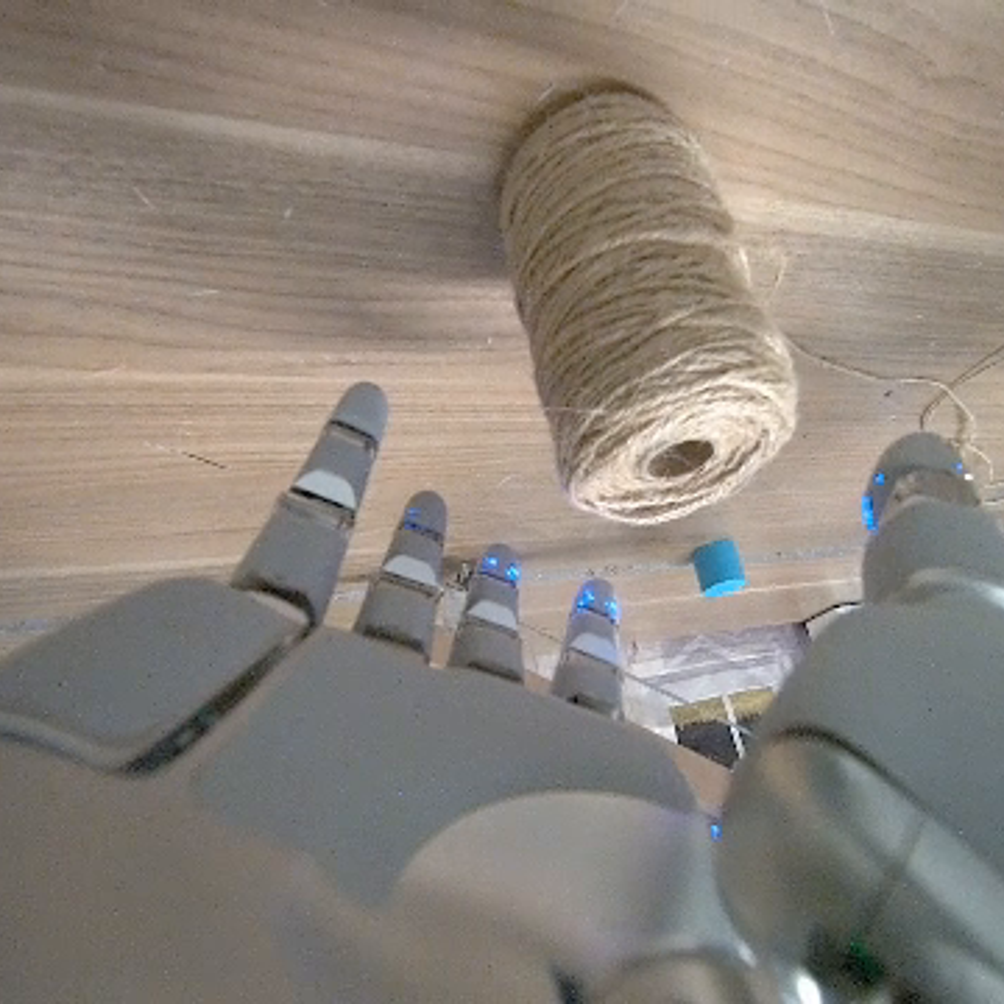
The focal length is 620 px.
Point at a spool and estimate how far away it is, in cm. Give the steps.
Location: (648, 294)
Edges: (525, 329), (749, 272)
Size in pixels = √((749 − 525)² + (329 − 272)²) = 231 px
Actual size ≈ 6.3 cm
Depth = focal length × actual size ÷ size in pixels = 620 × 6.3 ÷ 231 = 16.9 cm
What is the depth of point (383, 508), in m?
0.38
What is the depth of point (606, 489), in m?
0.18
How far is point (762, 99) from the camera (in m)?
0.20
